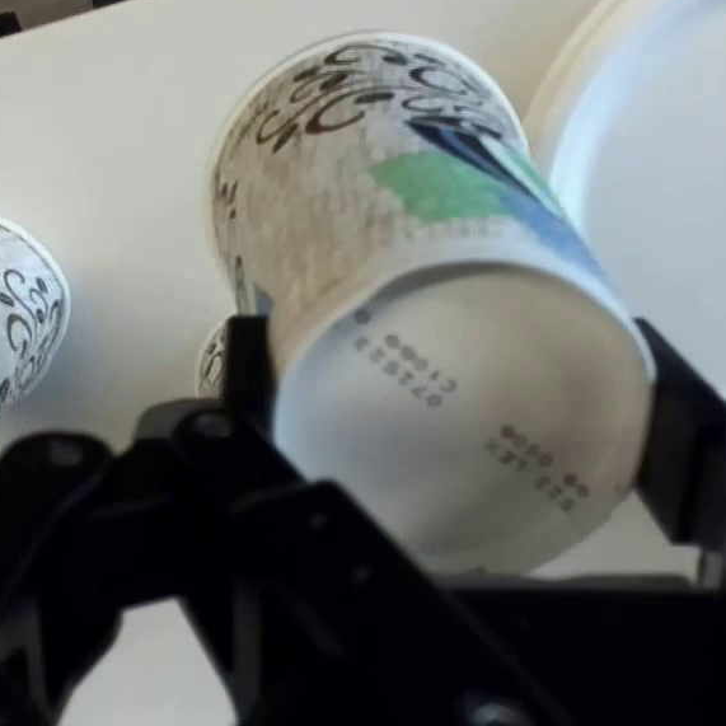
Any idea how wide the held cup is? I need it in cm.
Somewhere near 5.6cm.

Can you tell how far the held cup is from the camera? I need it in cm.
It's about 14.9cm away.

